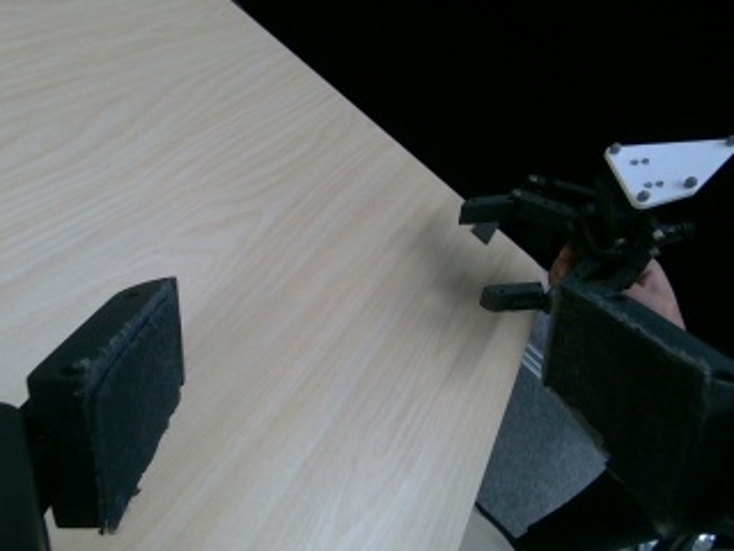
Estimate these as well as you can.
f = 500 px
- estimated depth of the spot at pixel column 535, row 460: 130.3 cm
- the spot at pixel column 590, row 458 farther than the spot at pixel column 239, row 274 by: 107.6 cm
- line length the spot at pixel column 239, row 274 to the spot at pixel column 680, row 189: 29.6 cm
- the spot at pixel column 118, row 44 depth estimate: 40.0 cm
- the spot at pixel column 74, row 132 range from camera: 32.5 cm
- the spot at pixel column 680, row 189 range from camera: 34.4 cm
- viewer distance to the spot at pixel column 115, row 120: 35.1 cm
